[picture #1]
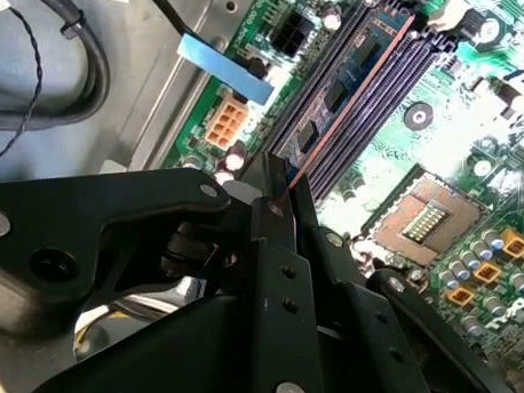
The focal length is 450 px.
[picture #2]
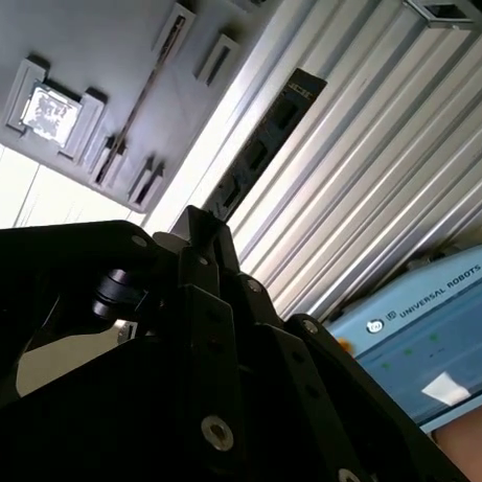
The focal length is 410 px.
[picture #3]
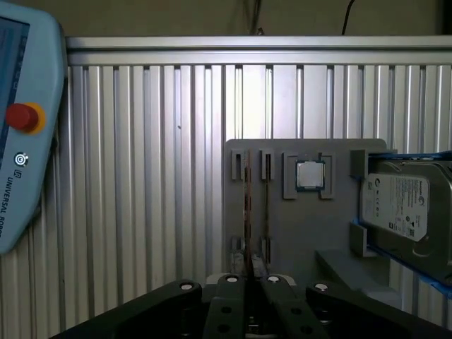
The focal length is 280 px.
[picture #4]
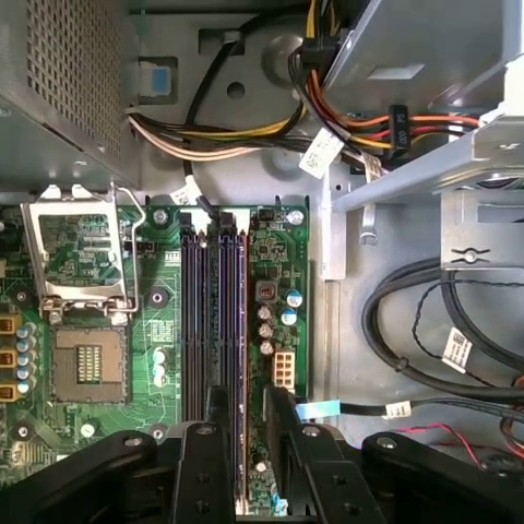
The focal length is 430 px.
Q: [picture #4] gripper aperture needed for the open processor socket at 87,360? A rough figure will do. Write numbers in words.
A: Forty millimetres
